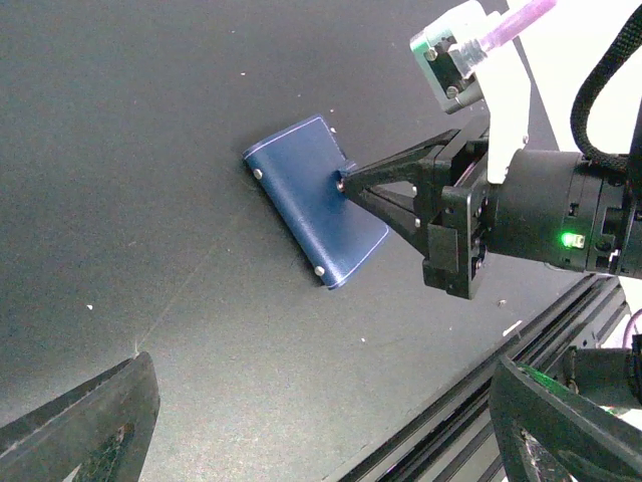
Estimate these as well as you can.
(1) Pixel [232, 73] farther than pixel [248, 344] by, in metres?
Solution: 0.037 m
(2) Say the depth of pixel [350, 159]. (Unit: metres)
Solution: 0.316 m
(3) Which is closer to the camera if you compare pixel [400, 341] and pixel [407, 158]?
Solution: pixel [407, 158]
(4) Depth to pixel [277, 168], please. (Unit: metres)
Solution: 0.248 m
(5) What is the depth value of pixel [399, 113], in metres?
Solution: 0.375 m
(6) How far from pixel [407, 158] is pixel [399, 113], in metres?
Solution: 0.158 m
